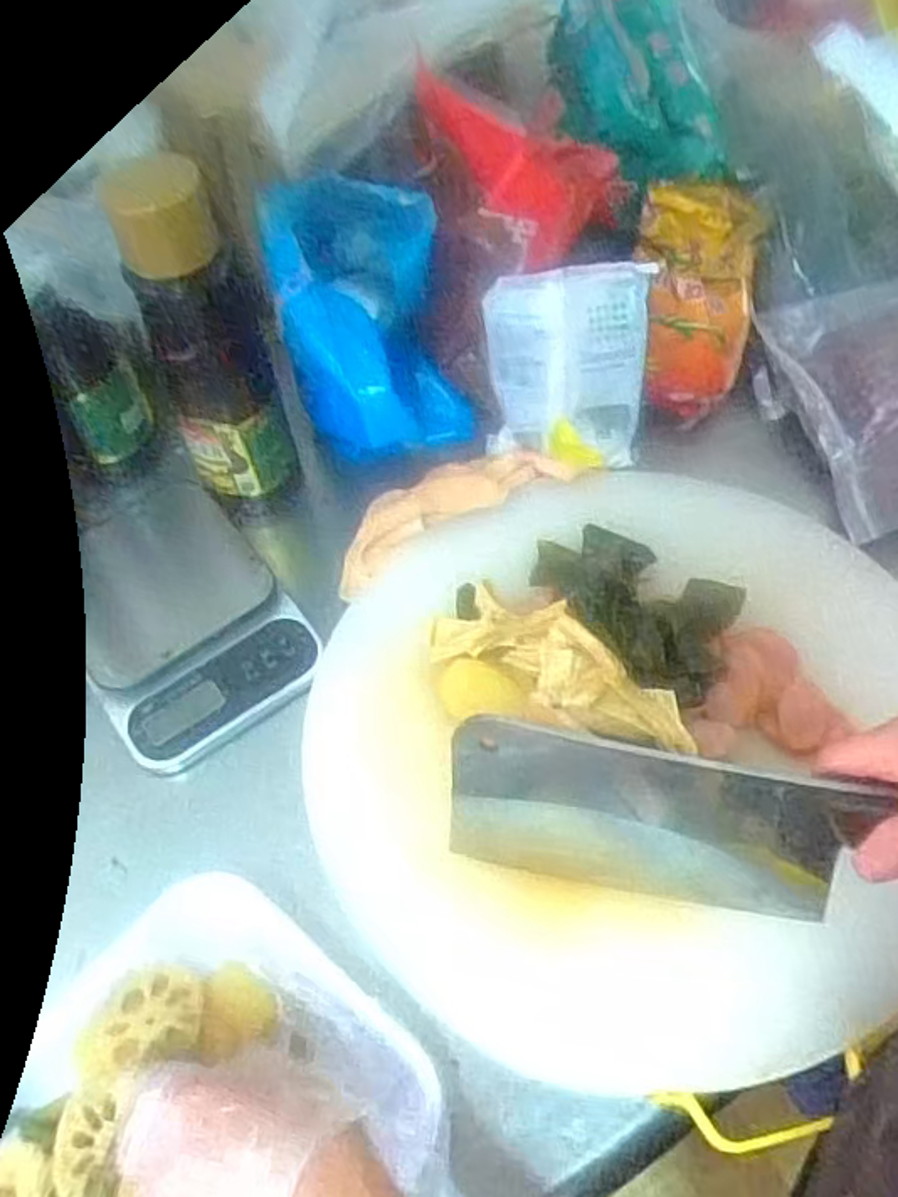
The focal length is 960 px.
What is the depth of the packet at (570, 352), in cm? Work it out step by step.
Edges: (607, 262), (607, 467)
Physical size ≈ 16.1 cm
Size in the image = 467 − 262 = 205 px
Depth = focal length × physical size / size in the image = 960 × 16.1 / 205 = 75.4 cm
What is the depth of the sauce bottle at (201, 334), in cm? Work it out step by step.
Edges: (144, 155), (262, 515)
Physical size ≈ 26.1 cm
Size in the image = √((262 − 144)² + (515 − 155)²) = 379 px
Depth = focal length × physical size / size in the image = 960 × 26.1 / 379 = 66.1 cm
